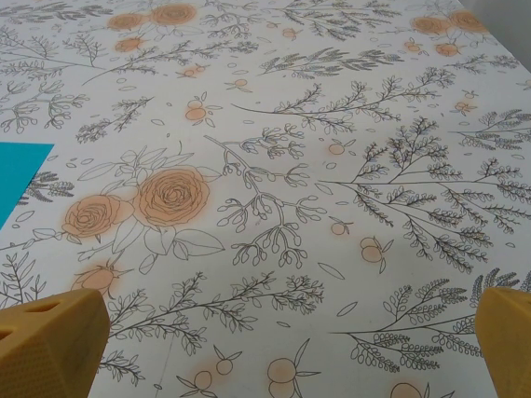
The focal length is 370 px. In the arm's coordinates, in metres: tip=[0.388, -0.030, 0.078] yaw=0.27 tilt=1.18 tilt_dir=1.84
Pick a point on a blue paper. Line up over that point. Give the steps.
Blue paper: at (16, 162)
Spot straight below the gripper: (293, 371)
Gap right in the picture ≈ -0.160 m
Gap up in the picture ≈ 0.109 m
Picture right, in the arm's axes = (cos(yaw), sin(yaw)) = (cos(0.27), sin(0.27)) = (0.964, 0.267)
Picture up, in the arm's axes = (-sin(yaw), cos(yaw)) = (-0.267, 0.964)
Move = gap right × picture right + gap up × picture up = -0.160 × (0.964, 0.267) + 0.109 × (-0.267, 0.964) = (-0.183, 0.062) m
Target = tip + move = (0.388, -0.030) + (-0.183, 0.062) = (0.205, 0.032) m
Distance to move = √((-0.183)² + 0.062²) = 0.193 m
Lined up to begin with (within 0.02 m)? 0.193 ≥ 0.02, so no
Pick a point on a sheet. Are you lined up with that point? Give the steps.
Sheet: at (300, 164)
Spot straight below the gripper: (293, 371)
Gap right in the picture ≈ 0.005 m
Gap up in the picture ≈ 0.108 m
Picture right, in the arm's axes = (cos(yaw), sin(yaw)) = (cos(0.27), sin(0.27)) = (0.964, 0.267)
Picture up, in the arm's axes = (-sin(yaw), cos(yaw)) = (-0.267, 0.964)
Move = gap right × picture right + gap up × picture up = 0.005 × (0.964, 0.267) + 0.108 × (-0.267, 0.964) = (-0.024, 0.105) m
Target = tip + move = (0.388, -0.030) + (-0.024, 0.105) = (0.364, 0.075) m
Distance to move = √((-0.024)² + 0.105²) = 0.108 m
Lined up (within 0.02 m)? 0.108 ≥ 0.02, so no
